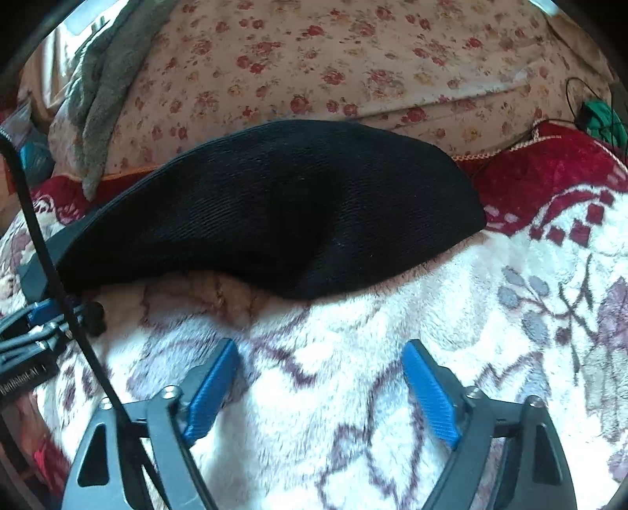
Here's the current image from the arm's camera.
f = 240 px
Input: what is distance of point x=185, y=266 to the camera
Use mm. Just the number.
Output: 136
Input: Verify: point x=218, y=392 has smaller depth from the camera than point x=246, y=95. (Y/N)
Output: Y
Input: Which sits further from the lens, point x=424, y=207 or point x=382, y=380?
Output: point x=424, y=207
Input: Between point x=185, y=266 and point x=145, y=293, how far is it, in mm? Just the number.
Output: 44
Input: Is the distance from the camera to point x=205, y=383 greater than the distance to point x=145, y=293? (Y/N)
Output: N
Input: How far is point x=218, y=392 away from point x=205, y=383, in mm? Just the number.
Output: 11
